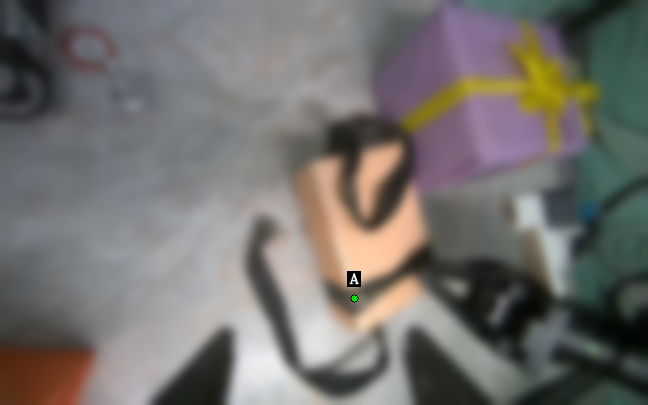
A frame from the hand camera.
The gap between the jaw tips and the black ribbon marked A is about 13.7 centimetres.
